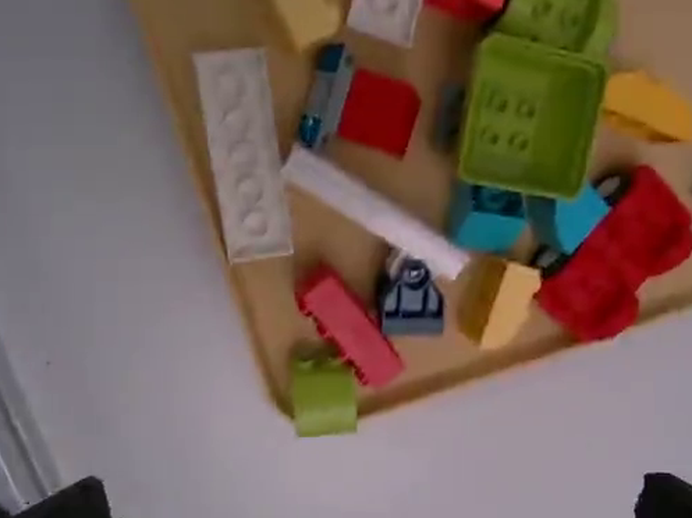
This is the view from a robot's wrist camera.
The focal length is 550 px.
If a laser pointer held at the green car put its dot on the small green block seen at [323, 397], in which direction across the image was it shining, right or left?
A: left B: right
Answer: A: left
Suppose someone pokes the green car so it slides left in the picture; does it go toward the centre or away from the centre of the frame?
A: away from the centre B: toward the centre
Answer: B: toward the centre
